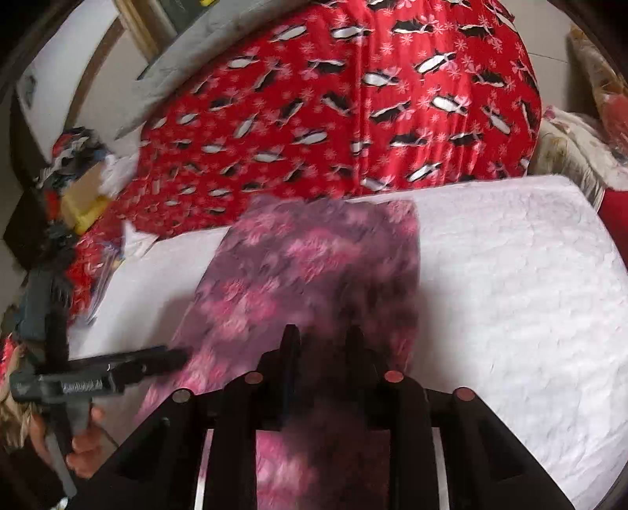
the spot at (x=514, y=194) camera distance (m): 0.199
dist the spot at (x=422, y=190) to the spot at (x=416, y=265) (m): 0.162
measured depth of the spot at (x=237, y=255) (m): 0.228
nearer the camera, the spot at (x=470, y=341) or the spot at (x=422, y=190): spot at (x=470, y=341)
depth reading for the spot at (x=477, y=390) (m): 0.112
